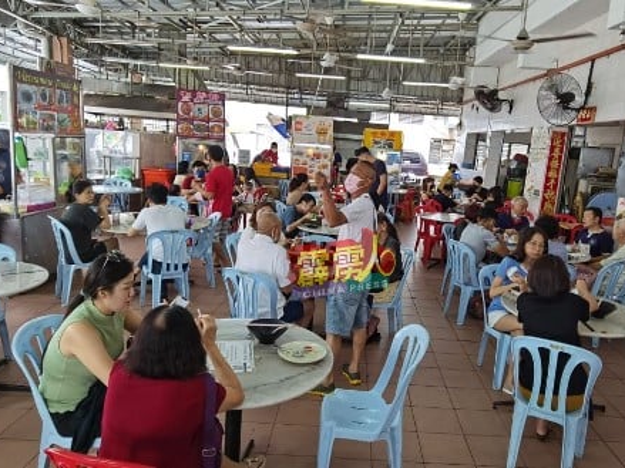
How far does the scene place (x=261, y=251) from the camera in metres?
3.48

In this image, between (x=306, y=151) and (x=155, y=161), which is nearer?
(x=306, y=151)

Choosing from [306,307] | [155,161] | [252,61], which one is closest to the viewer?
[306,307]

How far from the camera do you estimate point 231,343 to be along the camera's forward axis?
242 centimetres

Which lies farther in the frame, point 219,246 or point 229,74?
point 229,74

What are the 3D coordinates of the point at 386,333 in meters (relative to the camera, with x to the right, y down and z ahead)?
(0.68, 0.92, 4.68)

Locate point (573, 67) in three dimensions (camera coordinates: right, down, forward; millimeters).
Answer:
(3816, -2440, 7317)

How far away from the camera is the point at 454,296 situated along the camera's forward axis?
5.98m

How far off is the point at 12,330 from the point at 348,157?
43.7 ft

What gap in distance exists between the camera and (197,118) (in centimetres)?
1072

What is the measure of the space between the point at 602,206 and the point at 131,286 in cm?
755

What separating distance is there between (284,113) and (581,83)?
547 inches

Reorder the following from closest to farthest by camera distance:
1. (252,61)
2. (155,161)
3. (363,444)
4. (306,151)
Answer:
(363,444), (306,151), (155,161), (252,61)

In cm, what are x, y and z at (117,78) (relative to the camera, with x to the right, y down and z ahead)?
(-618, -493, 1668)

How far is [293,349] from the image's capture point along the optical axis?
7.81 ft

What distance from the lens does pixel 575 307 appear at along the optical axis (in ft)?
8.89

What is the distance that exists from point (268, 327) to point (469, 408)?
5.71 feet

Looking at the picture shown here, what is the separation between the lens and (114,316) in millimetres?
2211

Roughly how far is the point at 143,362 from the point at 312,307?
274 centimetres

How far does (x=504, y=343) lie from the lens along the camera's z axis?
3623mm

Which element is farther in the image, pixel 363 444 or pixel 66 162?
pixel 66 162

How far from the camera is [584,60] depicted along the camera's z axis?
6890 mm

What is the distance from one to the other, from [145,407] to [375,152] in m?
10.6
